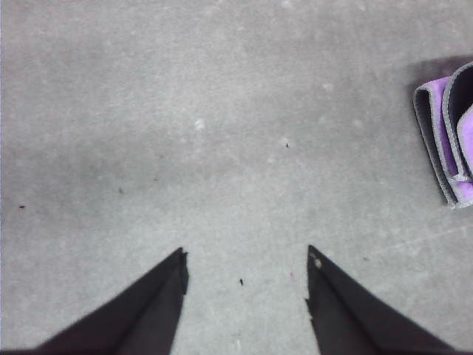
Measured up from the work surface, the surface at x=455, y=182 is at 15 mm.
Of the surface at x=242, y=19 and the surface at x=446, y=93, the surface at x=242, y=19 is lower.
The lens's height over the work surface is 290 mm.
